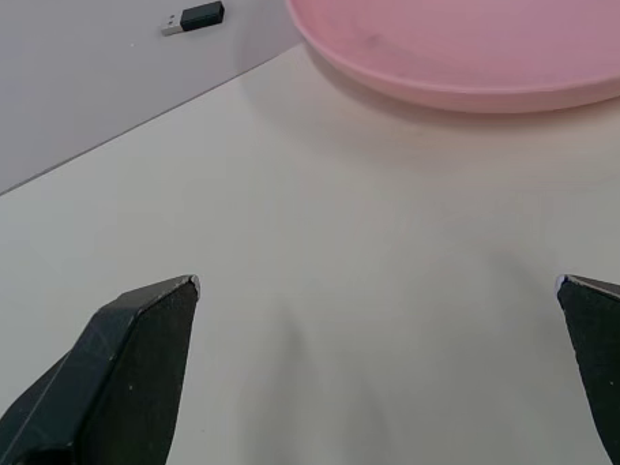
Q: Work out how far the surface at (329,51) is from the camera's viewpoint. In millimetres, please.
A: roughly 204 millimetres
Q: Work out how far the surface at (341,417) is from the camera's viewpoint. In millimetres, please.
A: roughly 146 millimetres
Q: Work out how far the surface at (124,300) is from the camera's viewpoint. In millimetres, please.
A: roughly 82 millimetres
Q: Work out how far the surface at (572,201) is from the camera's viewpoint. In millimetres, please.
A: roughly 161 millimetres
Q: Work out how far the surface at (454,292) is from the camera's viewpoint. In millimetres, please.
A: roughly 156 millimetres
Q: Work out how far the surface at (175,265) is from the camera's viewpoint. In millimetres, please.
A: roughly 201 millimetres
